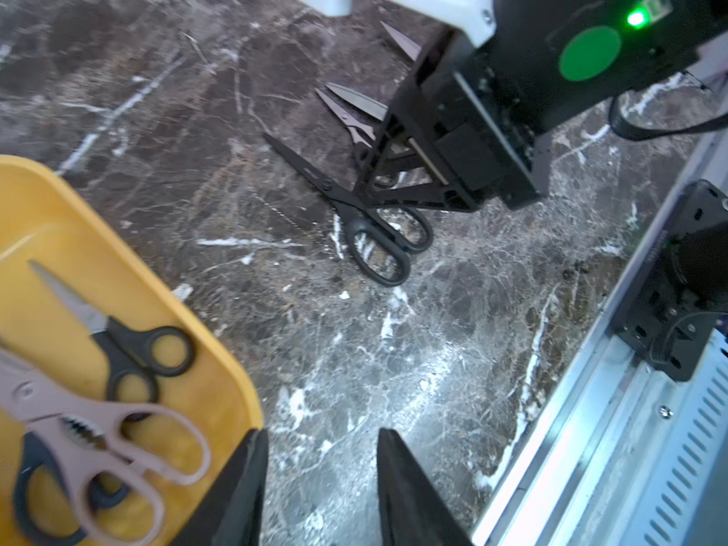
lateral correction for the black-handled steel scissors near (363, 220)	right
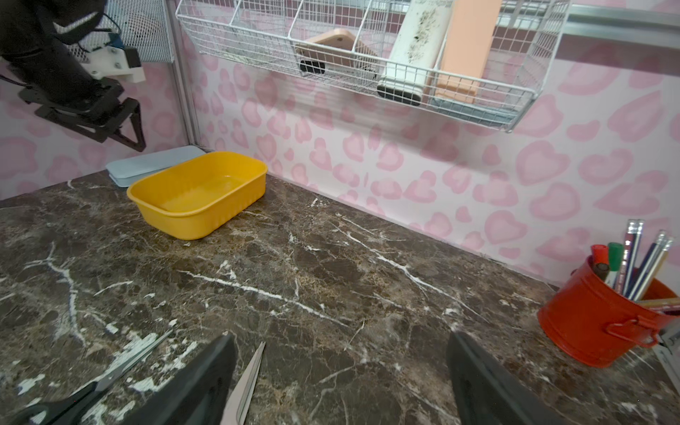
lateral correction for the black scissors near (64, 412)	left
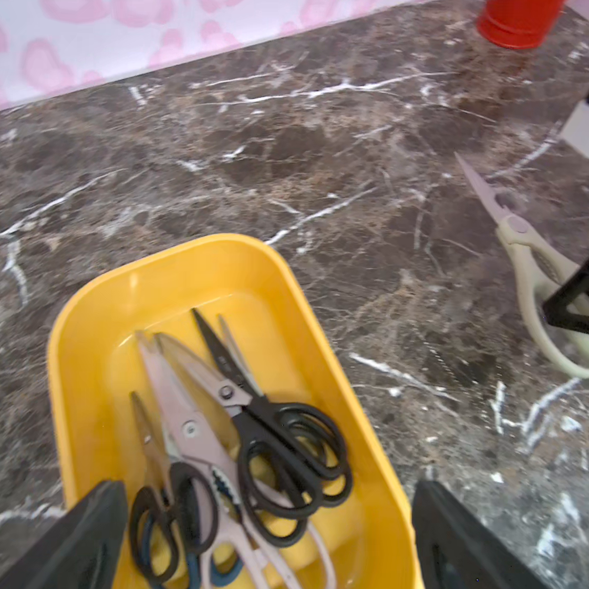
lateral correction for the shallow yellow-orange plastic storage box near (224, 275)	left
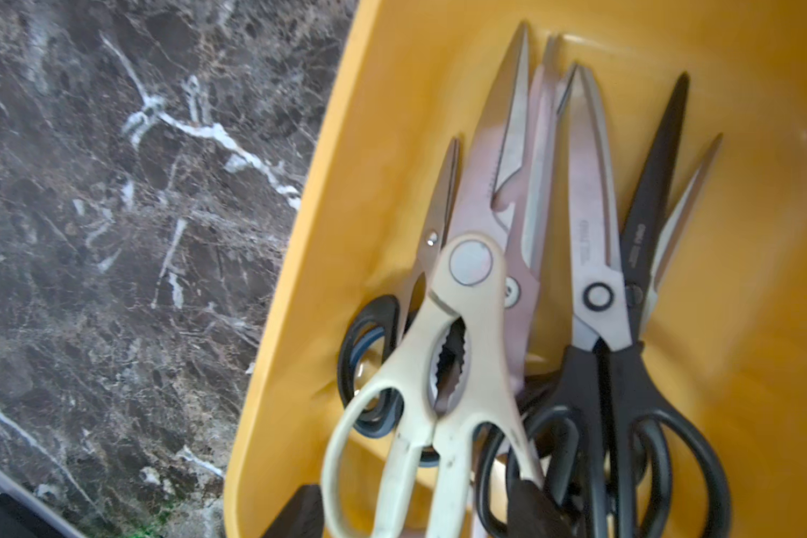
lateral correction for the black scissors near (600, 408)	right
